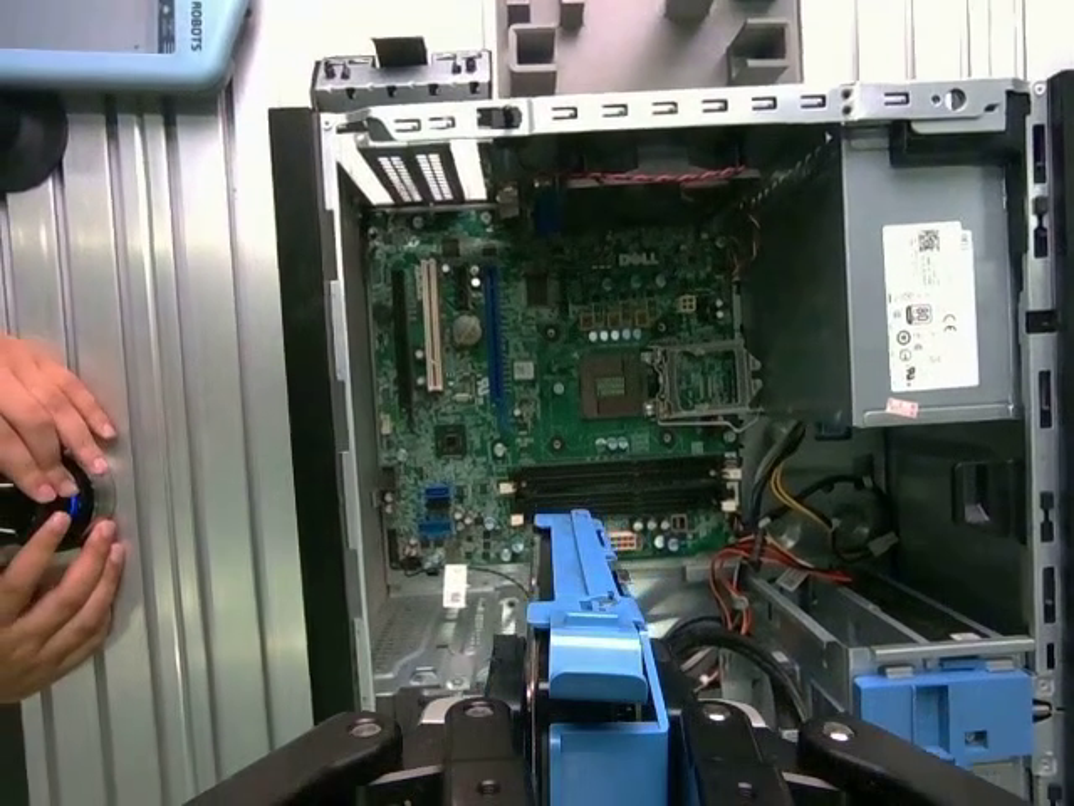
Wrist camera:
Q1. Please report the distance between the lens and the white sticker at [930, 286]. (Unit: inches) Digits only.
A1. 12.1

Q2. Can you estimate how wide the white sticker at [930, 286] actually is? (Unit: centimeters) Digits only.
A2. 4.1

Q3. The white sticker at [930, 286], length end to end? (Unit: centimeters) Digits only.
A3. 7.7

